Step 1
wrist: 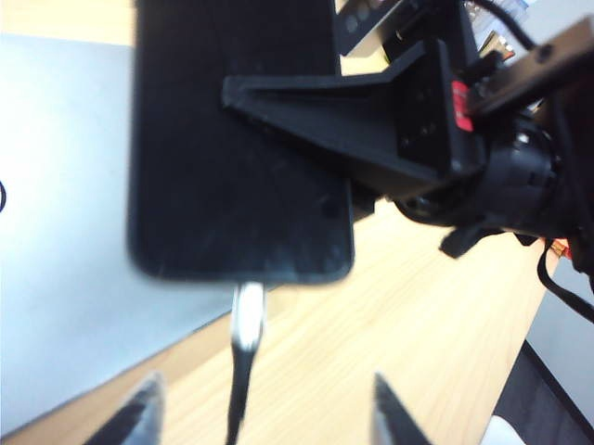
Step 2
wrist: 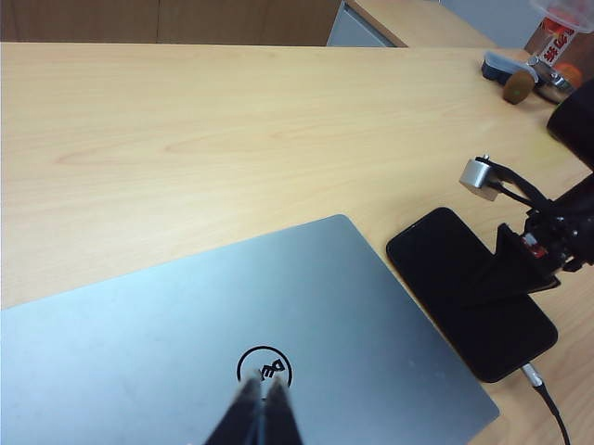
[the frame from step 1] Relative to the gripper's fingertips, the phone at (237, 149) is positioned 1.4 centimeters to the left, 3.2 centimeters up and 7.2 centimeters forward.
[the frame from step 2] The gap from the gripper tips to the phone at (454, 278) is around 36.1 centimeters.
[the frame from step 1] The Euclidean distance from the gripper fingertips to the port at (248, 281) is 4.4 centimeters.
